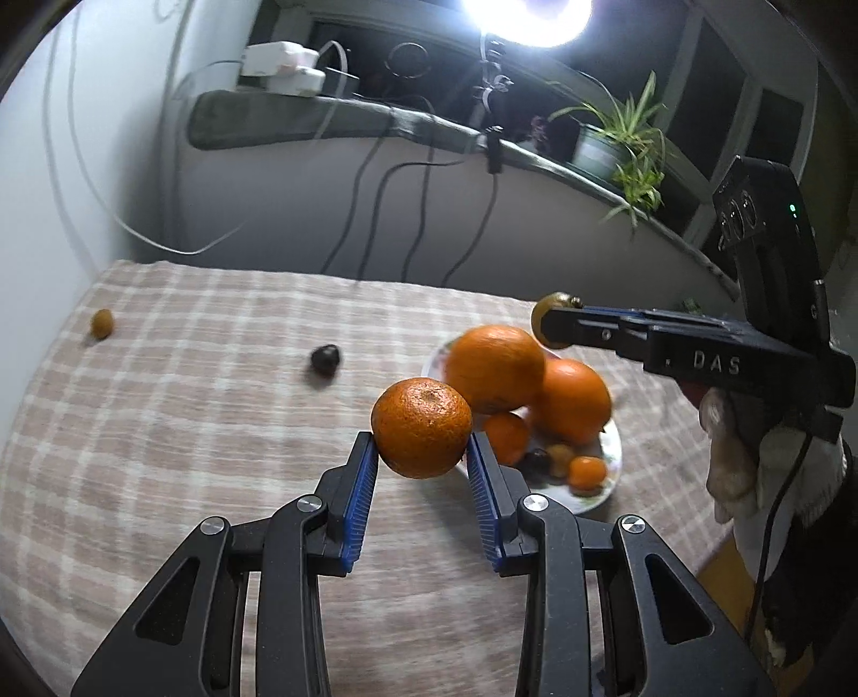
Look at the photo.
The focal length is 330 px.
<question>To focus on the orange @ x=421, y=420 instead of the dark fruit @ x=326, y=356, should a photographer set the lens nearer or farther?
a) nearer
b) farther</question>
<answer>a)</answer>
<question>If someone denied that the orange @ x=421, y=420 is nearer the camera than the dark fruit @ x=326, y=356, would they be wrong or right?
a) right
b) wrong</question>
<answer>b)</answer>
